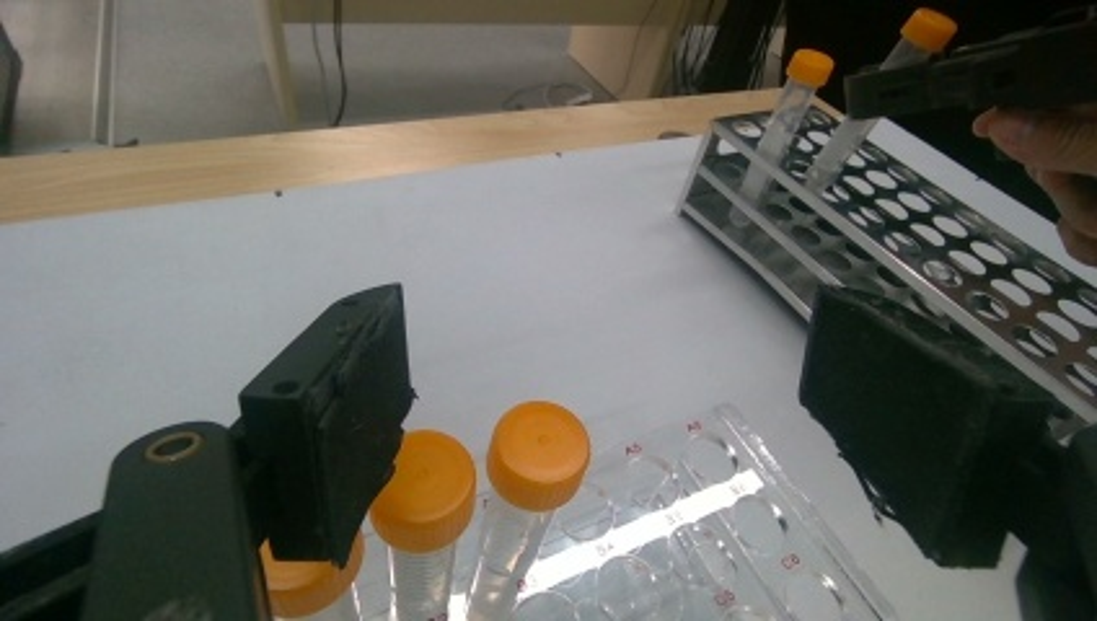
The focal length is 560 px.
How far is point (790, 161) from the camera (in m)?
0.33
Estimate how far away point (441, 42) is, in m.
2.24
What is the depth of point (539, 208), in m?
0.38
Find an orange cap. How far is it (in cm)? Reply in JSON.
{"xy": [539, 454], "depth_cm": 11.3}
